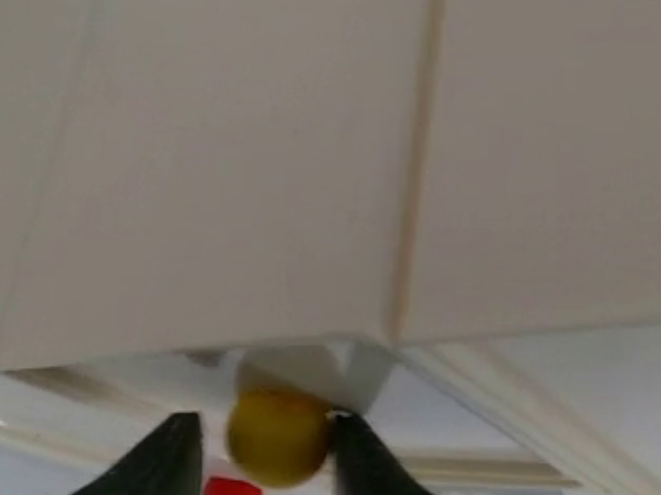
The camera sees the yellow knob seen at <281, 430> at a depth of 13.7 centimeters.
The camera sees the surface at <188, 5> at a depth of 14.8 centimeters.
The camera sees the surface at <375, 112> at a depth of 10.8 centimeters.
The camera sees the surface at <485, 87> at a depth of 9.9 centimeters.
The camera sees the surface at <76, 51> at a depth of 16.8 centimeters.
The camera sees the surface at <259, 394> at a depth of 14.1 centimeters.
